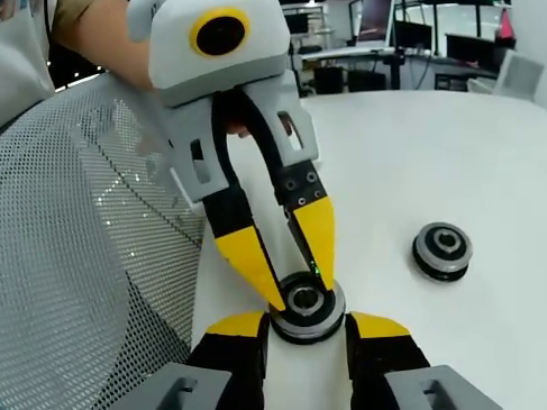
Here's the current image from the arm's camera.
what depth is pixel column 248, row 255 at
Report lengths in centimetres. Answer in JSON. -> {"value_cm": 11}
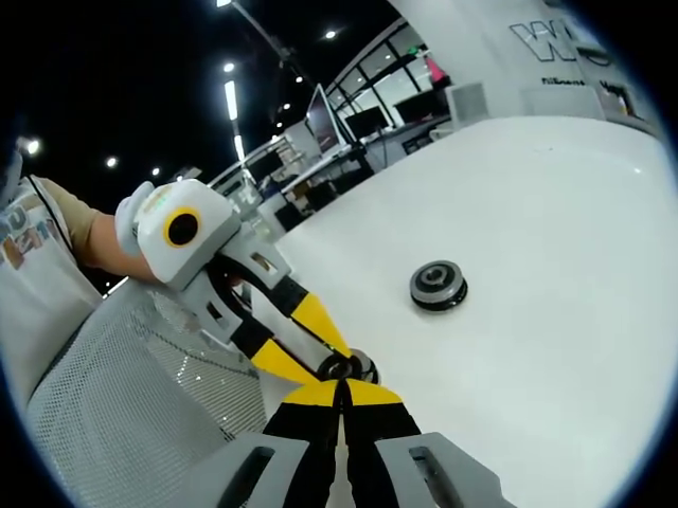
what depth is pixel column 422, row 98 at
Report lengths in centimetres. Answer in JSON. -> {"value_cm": 213}
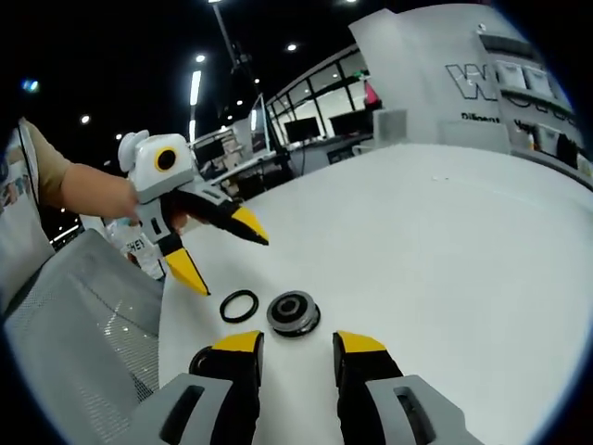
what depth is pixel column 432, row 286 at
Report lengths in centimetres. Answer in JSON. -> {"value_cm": 15}
